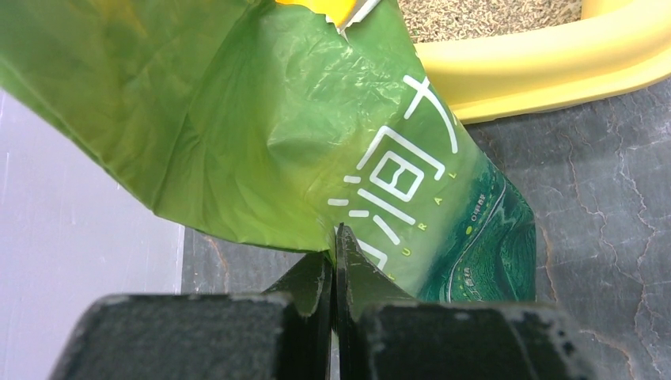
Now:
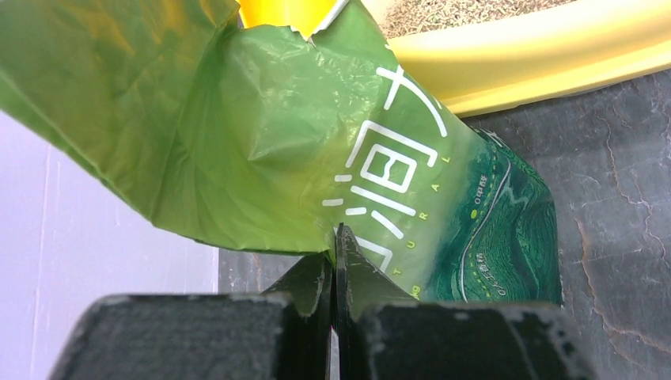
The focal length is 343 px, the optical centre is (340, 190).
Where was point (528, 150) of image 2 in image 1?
[499, 161]
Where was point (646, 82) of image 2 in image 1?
[602, 105]
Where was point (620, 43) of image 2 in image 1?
[588, 68]
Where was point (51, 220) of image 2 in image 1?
out of view
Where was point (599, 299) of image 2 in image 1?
[560, 302]
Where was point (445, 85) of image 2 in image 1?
hidden
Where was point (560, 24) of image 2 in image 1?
[538, 45]
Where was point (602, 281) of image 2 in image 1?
[563, 285]
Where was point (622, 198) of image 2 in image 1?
[581, 208]
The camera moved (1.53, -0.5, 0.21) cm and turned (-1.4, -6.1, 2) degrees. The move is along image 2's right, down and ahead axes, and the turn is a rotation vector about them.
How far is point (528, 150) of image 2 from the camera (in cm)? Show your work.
Match in image 1: (499, 161)
Lens distortion: small
With the camera's turn undone = (499, 161) rotated by (1.4, 6.1, -2) degrees = (545, 144)
Disparity in x = 545 - 528 = 17 px
Pixels from centre = 545 - 340 = 205 px
Depth = (focal length * move right - pixels from centre * move ahead) / disparity = (343 * 1.53 - 205 * 0.21) / 17 = (524.79 - 43.05) / 17 = 481.74 / 17 = 28.3 cm
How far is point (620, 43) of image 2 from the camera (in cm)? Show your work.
Match in image 1: (588, 68)
Lens distortion: small
With the camera's turn undone = (588, 68) rotated by (1.4, 6.1, -2) degrees = (646, 37)
Disparity in x = 646 - 620 = 26 px
Pixels from centre = 646 - 340 = 306 px
Depth = (focal length * move right - pixels from centre * move ahead) / disparity = (343 * 1.53 - 306 * 0.21) / 26 = (524.79 - 64.26) / 26 = 460.53 / 26 = 17.7 cm
